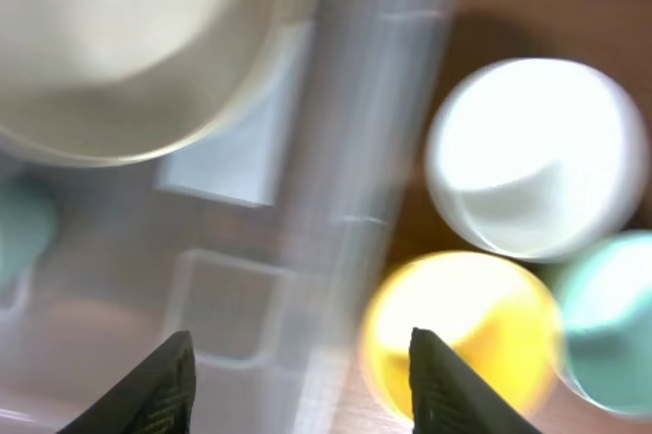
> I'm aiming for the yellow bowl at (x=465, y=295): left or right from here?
right
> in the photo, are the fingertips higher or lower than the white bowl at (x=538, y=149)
lower
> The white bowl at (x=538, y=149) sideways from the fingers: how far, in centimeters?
right 17
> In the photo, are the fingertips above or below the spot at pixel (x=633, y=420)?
above
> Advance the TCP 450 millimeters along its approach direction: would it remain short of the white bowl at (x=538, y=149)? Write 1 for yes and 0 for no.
0
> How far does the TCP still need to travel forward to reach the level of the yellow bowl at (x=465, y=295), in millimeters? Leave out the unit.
190
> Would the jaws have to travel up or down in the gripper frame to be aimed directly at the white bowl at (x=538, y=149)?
down
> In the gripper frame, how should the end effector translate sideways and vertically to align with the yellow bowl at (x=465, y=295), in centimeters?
right 12; down 13
